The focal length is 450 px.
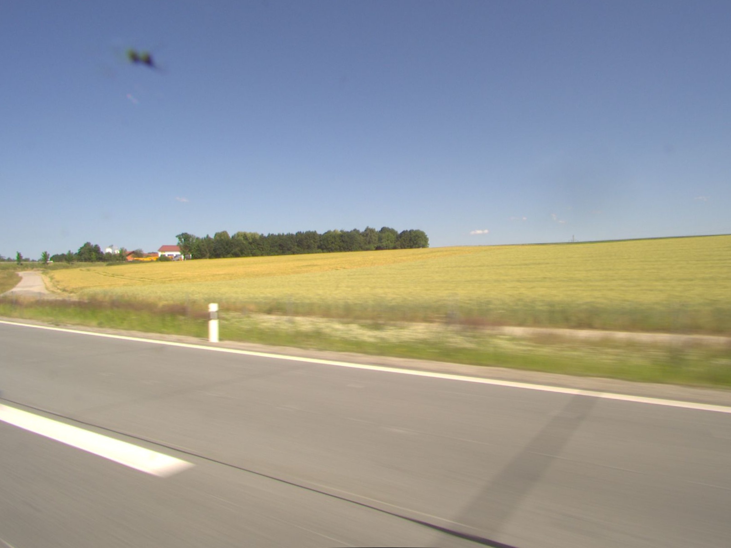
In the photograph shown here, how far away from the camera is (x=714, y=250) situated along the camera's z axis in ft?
213

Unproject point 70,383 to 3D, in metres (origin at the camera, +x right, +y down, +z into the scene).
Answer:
(-4.65, 1.66, 7.24)

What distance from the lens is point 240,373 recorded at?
313 inches

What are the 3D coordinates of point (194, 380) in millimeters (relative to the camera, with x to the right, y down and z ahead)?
(-2753, 1658, 7337)

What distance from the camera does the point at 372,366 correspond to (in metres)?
8.53

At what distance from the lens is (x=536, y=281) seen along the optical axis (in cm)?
3798

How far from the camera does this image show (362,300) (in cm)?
2915

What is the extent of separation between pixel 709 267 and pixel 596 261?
18224 mm

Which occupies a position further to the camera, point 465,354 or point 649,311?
point 649,311

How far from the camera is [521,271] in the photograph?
170 ft

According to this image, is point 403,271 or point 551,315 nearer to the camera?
point 551,315

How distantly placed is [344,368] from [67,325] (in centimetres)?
1511

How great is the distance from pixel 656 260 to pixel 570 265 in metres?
10.2

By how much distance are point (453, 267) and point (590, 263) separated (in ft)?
62.6

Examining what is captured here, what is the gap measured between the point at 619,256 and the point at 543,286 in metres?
43.1

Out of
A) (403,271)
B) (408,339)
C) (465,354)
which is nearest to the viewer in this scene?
(465,354)

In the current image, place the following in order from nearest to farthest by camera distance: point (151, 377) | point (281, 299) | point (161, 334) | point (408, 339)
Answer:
point (151, 377) < point (408, 339) < point (161, 334) < point (281, 299)

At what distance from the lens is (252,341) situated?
12935mm

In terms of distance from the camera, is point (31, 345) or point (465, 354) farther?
point (31, 345)

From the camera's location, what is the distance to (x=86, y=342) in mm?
12336

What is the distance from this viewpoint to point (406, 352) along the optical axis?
10.8 meters

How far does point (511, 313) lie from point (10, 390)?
20.9 metres

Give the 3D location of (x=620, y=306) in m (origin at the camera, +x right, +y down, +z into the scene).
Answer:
(12.00, 1.46, 20.62)
